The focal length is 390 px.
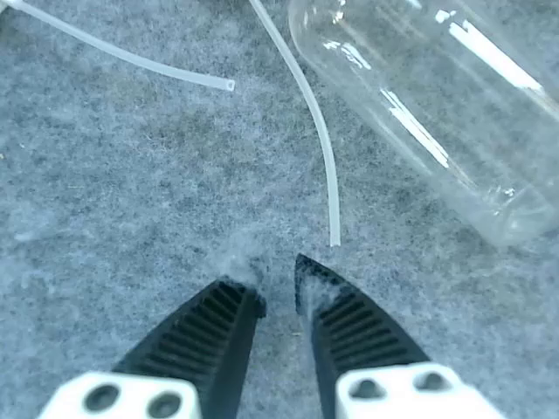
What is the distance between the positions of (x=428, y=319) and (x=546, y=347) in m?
0.038

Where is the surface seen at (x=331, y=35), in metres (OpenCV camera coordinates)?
(0.018, -0.059, 0.135)

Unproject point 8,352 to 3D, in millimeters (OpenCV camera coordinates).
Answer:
(-94, 50, 136)

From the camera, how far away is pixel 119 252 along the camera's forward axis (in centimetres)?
13.6

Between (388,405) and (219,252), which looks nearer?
(388,405)

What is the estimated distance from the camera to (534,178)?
127 mm

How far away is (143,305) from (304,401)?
0.204 feet

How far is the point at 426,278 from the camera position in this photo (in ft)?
0.420

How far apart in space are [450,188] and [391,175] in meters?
0.019

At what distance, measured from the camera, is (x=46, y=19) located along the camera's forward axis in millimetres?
143

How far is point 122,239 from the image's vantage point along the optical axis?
0.136 metres

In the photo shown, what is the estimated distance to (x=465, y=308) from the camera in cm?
12.7

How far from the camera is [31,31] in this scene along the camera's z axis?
0.143 m

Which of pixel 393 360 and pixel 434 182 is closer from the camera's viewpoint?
pixel 393 360

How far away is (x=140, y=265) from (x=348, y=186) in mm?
76

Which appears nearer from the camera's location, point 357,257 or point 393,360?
point 393,360

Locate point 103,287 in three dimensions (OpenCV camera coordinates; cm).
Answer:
(-6.0, 2.7, 13.5)

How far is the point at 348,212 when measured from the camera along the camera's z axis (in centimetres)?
13.1

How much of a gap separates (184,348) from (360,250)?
65 millimetres

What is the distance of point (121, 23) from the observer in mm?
141

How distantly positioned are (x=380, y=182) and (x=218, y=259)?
0.197 ft
